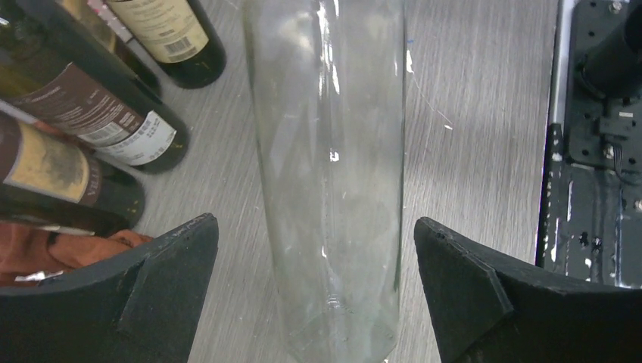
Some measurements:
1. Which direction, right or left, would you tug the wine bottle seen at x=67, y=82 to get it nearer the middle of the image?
Right.
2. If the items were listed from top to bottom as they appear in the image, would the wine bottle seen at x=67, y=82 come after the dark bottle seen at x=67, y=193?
No.
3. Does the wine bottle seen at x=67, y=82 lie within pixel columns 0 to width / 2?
Yes.
